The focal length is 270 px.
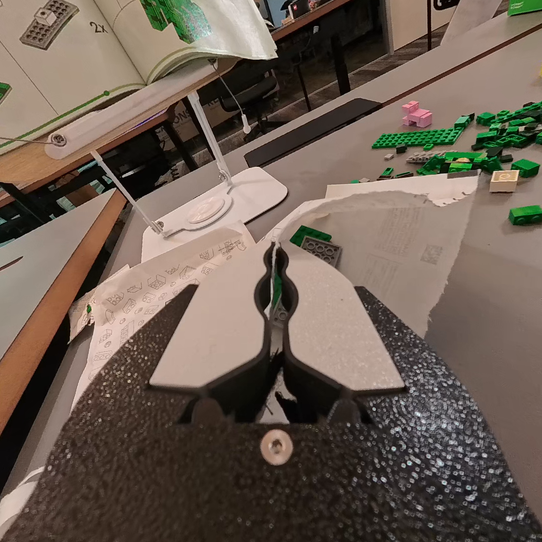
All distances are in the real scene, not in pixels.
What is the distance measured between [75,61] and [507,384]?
414mm

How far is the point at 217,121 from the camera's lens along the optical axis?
3.645 metres

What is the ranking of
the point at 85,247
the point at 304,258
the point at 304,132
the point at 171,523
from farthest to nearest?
the point at 304,132
the point at 85,247
the point at 304,258
the point at 171,523

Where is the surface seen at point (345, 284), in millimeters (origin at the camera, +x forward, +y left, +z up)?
(97, -27, -4)

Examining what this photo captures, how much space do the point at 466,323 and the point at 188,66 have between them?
0.359 m

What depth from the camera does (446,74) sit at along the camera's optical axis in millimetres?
429

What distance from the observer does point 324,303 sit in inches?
3.49

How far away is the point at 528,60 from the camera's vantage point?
0.354m

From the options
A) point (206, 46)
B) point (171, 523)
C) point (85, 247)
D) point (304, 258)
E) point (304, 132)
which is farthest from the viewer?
point (304, 132)

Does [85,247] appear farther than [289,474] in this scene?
Yes

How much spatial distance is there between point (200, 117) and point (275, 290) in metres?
0.325

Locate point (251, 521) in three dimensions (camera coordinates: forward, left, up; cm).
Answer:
(4.3, 0.3, -3.8)

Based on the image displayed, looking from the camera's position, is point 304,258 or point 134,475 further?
point 304,258

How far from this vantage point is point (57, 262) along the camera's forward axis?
1.244 feet

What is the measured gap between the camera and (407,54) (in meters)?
3.082

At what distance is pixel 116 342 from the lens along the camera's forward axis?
27.2cm

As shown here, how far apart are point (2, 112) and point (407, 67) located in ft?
2.156

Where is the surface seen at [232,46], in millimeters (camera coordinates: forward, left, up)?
(290, 43, 254)

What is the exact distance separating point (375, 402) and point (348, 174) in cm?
31.9

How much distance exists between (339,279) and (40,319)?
342 millimetres

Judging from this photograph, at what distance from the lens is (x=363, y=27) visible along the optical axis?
3.227 m

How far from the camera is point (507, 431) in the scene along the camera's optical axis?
123mm
